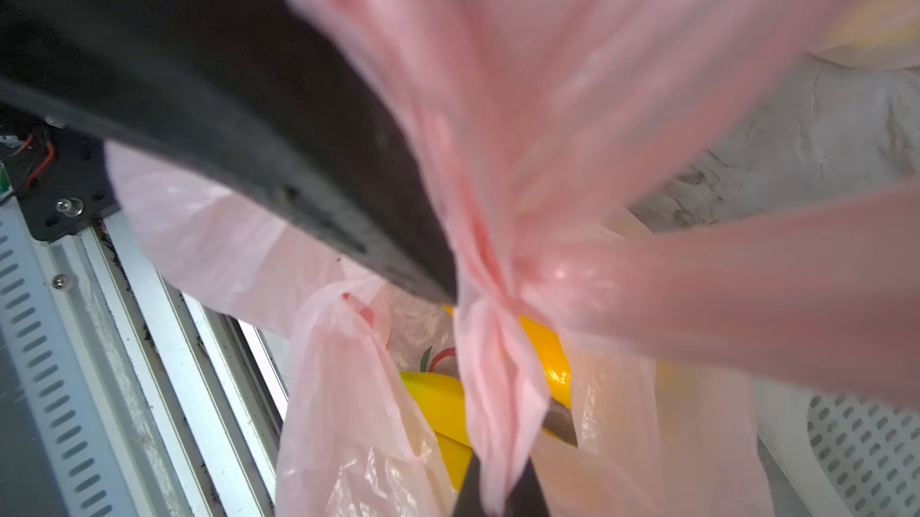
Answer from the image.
The lateral shift required before the jaws line up with the white perforated basket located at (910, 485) is 0.287 m right.
The white perforated basket is at a depth of 0.255 m.
From the wrist cam's viewpoint, getting the tool on the white perforated basket means going down.
